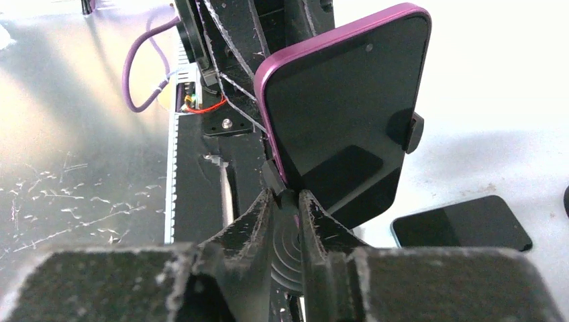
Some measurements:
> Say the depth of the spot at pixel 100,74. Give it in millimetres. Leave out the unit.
476
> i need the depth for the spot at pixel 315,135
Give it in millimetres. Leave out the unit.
126
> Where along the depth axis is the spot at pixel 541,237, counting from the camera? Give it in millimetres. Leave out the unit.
335
